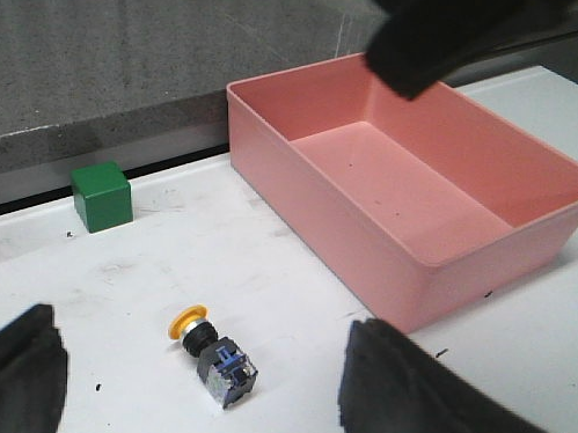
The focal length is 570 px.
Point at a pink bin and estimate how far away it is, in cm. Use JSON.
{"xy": [425, 199], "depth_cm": 64.7}
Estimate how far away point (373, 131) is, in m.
0.755
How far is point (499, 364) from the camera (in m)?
0.485
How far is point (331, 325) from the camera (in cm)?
50.9
